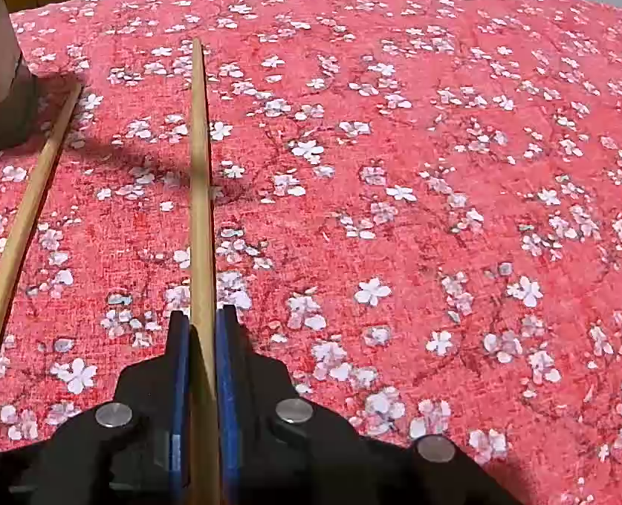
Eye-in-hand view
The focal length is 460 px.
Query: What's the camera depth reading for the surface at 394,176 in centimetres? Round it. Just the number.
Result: 18
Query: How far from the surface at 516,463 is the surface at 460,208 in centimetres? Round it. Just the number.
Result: 9
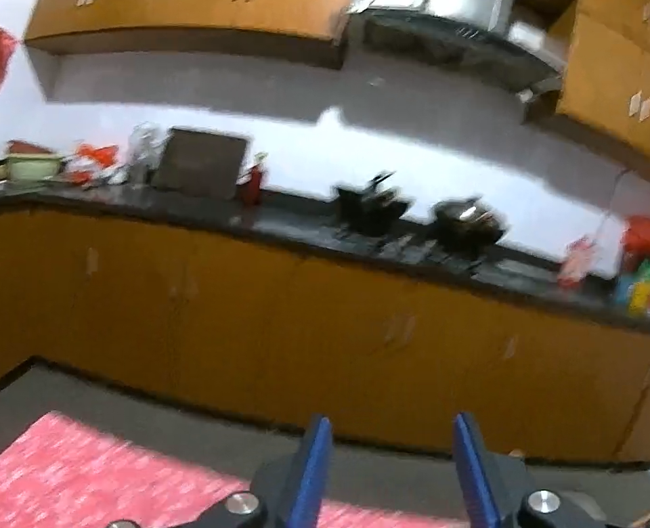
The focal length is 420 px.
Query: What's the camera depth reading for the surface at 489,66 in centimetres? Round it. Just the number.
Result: 154
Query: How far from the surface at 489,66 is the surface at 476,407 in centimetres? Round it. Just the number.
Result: 142
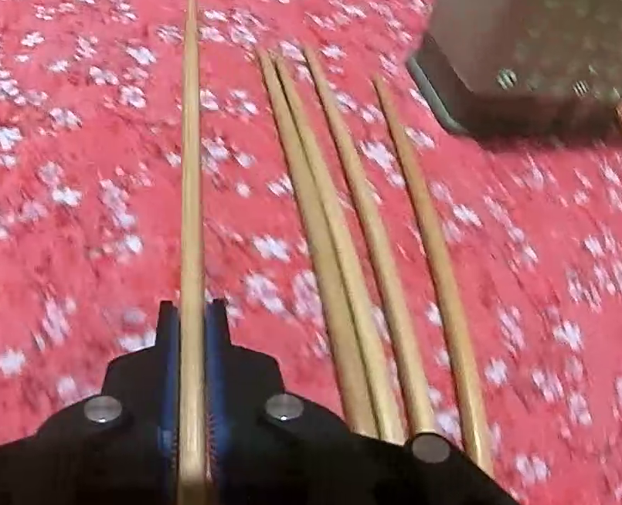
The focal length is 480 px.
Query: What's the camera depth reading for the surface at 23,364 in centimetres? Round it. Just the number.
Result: 11
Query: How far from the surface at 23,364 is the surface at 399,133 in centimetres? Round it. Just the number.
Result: 16
